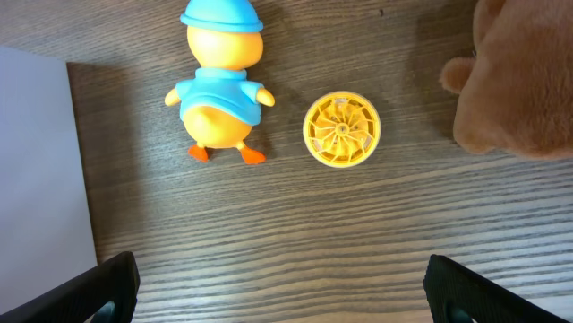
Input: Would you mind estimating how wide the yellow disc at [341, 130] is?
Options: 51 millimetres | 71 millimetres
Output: 51 millimetres
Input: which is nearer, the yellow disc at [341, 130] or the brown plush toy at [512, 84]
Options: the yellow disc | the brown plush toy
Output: the brown plush toy
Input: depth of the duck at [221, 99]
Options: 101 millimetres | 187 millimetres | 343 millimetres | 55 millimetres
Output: 187 millimetres
